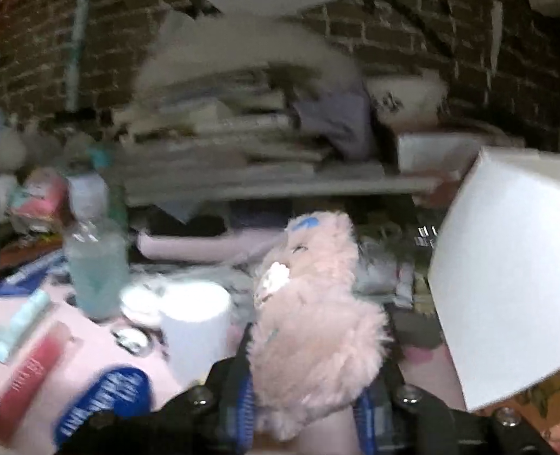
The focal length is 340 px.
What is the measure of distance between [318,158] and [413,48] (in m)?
0.451

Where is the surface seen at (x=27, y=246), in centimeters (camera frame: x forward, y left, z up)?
(32.0, 30.9, -1.8)

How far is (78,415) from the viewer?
4.41 inches

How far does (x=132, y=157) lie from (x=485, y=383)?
0.444 m

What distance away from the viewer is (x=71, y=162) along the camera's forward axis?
469 mm

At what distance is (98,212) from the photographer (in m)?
0.212

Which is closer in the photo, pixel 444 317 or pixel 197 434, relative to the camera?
pixel 197 434

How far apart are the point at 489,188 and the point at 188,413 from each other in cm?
15.3

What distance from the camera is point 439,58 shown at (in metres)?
0.583

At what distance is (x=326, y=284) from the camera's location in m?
0.110

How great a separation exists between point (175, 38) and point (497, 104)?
0.682m

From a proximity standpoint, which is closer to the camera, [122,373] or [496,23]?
[122,373]

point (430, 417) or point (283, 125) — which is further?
point (283, 125)

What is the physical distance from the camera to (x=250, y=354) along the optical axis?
0.095 m

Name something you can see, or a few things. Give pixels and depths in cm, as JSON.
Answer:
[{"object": "pink plush toy", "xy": [311, 312], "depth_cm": 9.2}, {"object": "white box", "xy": [550, 269], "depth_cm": 7.3}]

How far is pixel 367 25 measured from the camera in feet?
1.927

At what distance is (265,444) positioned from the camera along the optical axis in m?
0.138

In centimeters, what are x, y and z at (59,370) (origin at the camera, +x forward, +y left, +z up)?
(16.7, 14.6, -9.0)
